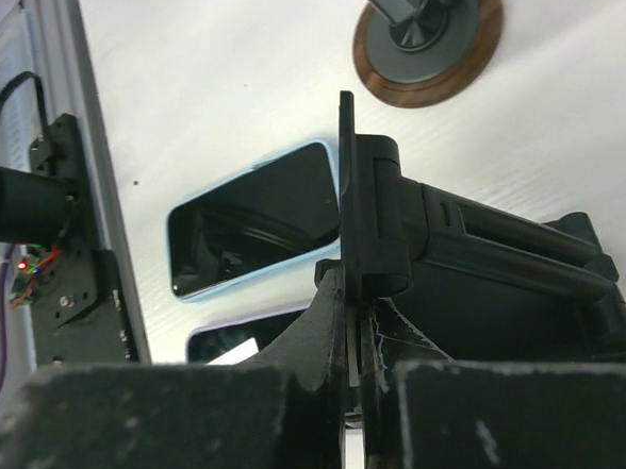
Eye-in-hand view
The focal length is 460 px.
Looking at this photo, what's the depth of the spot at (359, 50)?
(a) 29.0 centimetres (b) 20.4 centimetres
(a)
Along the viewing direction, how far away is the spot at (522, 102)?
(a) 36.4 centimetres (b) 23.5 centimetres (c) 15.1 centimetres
(b)
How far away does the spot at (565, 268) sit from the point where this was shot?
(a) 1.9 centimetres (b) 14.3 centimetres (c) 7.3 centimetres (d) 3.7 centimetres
(b)
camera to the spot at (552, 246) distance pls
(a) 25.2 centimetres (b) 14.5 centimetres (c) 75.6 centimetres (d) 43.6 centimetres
(b)
